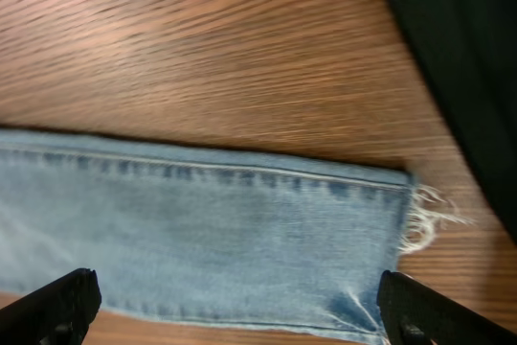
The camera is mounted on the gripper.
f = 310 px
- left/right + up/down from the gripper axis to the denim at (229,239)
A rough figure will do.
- 1 cm to the left / 5 cm down
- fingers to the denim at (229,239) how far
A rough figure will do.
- approximately 10 cm
